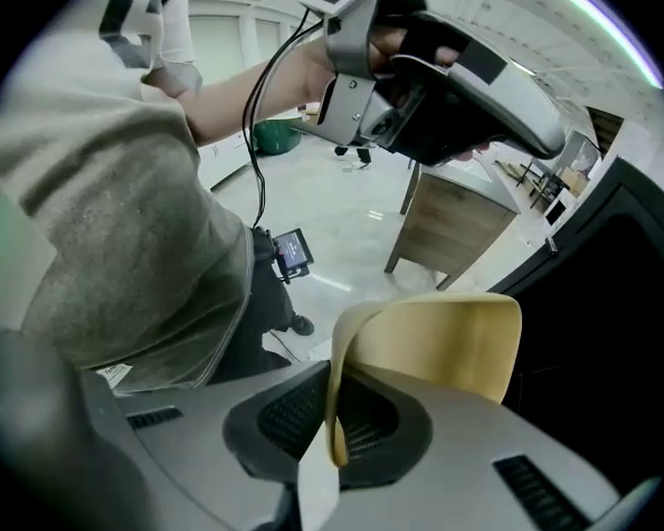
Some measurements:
Which one is less deep in the scene, the point at (362, 196) or the point at (296, 145)?
Looking at the point at (362, 196) and the point at (296, 145), the camera sits closer to the point at (362, 196).
Farther one, the point at (284, 266) or the point at (442, 254)?
Of the two, the point at (284, 266) and the point at (442, 254), the farther is the point at (442, 254).
Report the depth value at the point at (351, 153). Answer in m.
The scene depth at the point at (351, 153) is 2.46m.
Pick the farther one: the point at (399, 167) or the point at (400, 285).
Out of the point at (399, 167) and the point at (400, 285), the one further from the camera is the point at (399, 167).
What's the straight distance from the point at (400, 285) over to the point at (362, 196) (m)?
The direct distance between the point at (400, 285) and the point at (362, 196) works out to 1.09m.
In the actual world, the point at (399, 167) is how far from the point at (442, 254) (m)?
The real-world distance between the point at (399, 167) and the point at (442, 254) is approximately 1.92m.
